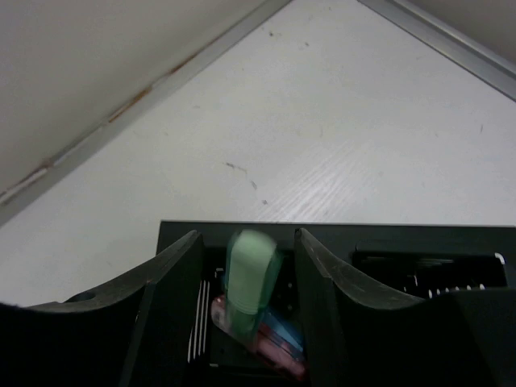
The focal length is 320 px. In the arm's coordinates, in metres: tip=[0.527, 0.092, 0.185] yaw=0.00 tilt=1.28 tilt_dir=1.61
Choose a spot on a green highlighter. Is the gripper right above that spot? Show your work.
Green highlighter: at (253, 258)
Where the gripper would land: (250, 241)
Error right in the image ≈ 0.002 m
Error up in the image ≈ -0.009 m
Image right, in the arm's axes = (cos(yaw), sin(yaw)) = (cos(0.00), sin(0.00)) = (1.000, 0.000)
Image up, in the arm's axes = (-sin(yaw), cos(yaw)) = (0.000, 1.000)
Move = error right × image right + error up × image up = 0.002 × (1.000, 0.000) + (-0.009) × (0.000, 1.000) = (0.002, -0.009) m
New position = tip + move = (0.527, 0.092) + (0.002, -0.009) = (0.529, 0.083) m
Length of the move = √(0.002² + (-0.009)²) = 0.009 m
Lined up (within 0.02 m)? 0.009 < 0.02, so yes
